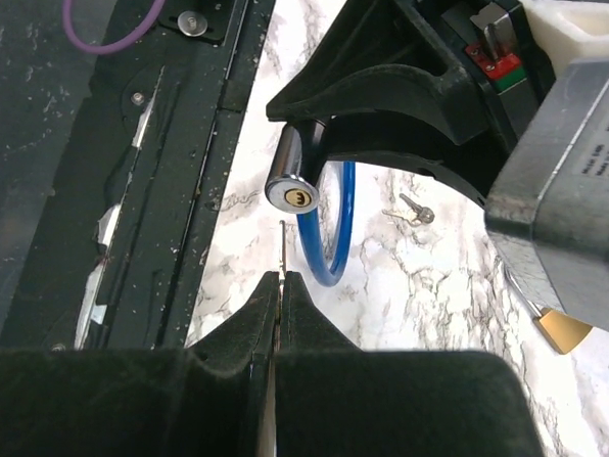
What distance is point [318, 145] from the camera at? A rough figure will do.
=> approximately 0.18m
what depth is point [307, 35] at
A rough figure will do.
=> approximately 0.45m
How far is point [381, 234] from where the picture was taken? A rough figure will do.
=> approximately 0.42m
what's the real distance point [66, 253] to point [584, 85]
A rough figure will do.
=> approximately 0.38m
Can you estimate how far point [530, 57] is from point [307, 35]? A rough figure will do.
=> approximately 0.40m
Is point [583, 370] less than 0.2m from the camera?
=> no
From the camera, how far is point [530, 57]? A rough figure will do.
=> approximately 0.10m
